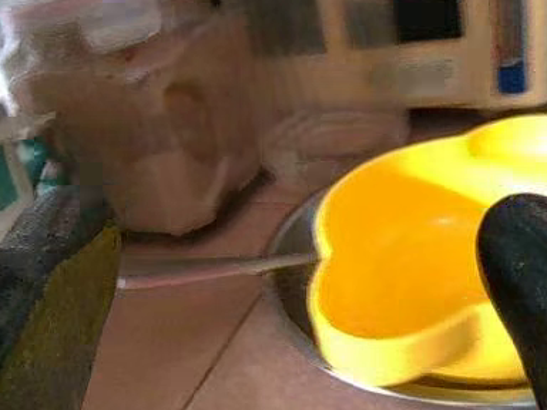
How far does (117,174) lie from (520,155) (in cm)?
19.7

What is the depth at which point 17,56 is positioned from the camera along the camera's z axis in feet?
0.988

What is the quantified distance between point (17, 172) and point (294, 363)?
0.486 feet

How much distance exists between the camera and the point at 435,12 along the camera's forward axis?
323 millimetres

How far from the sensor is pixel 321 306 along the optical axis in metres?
0.173

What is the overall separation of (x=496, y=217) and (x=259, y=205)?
25.3 cm

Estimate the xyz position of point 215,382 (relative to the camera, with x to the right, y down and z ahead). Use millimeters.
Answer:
(-23, 71, 232)

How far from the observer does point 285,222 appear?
0.298 m

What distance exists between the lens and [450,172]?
23.7cm

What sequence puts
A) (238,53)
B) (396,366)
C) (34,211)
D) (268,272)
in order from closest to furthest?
(34,211), (396,366), (268,272), (238,53)

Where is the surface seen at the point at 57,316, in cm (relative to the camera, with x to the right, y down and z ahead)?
(-2.7, 1.4, 7.2)

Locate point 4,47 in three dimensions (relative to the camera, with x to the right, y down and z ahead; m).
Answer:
(-0.149, -0.087, 0.312)

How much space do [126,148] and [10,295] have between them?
233 mm

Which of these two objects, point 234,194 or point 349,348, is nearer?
point 349,348

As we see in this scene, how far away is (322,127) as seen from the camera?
0.344m

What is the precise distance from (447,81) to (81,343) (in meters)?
0.308

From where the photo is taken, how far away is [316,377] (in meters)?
0.220

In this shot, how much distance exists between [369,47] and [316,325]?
22.1cm

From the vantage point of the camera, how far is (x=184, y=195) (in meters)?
0.306

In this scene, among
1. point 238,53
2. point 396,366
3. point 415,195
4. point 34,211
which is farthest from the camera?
point 238,53

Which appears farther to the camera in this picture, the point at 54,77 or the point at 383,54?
the point at 383,54

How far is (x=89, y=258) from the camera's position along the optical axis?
82mm

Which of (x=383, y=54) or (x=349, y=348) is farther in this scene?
(x=383, y=54)
